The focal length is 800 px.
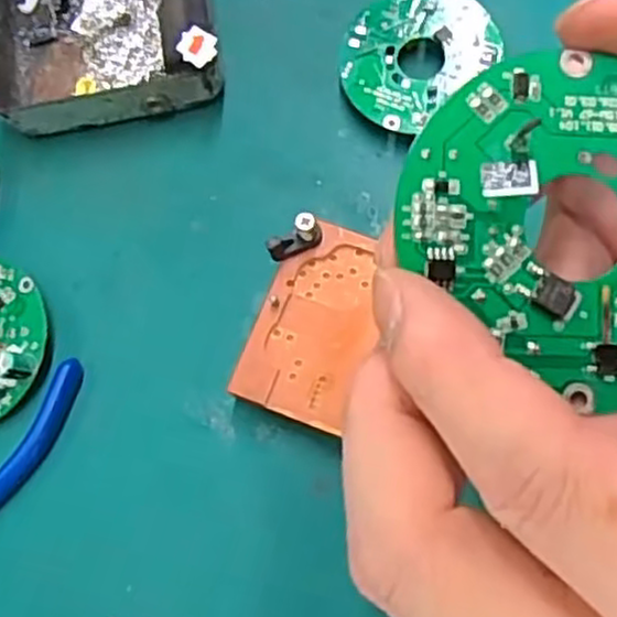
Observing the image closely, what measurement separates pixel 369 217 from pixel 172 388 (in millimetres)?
100

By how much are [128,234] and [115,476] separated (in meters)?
0.093

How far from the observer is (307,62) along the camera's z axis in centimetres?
33.6

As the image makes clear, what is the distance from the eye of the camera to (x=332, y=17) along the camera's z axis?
1.115 ft

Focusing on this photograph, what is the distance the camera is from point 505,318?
14.3 cm

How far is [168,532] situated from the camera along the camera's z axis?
0.292m

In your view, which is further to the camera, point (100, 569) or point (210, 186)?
point (210, 186)

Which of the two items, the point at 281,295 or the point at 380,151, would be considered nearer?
the point at 281,295

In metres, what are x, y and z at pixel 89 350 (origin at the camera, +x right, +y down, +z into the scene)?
(-0.083, 0.016, 0.312)

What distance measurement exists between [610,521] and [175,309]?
22.8 cm

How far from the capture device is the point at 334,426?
0.280m

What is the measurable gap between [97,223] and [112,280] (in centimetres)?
2.5

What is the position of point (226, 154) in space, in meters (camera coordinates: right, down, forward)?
(-0.034, -0.063, 0.328)

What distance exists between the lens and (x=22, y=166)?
330 mm

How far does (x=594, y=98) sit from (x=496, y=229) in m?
0.031

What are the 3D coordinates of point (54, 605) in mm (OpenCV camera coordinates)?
(-87, 102, 289)

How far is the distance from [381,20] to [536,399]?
0.794ft

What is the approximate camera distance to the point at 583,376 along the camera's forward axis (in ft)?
0.467

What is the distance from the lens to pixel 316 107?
332 millimetres

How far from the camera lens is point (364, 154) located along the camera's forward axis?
323 millimetres

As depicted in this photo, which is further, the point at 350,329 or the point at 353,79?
the point at 353,79
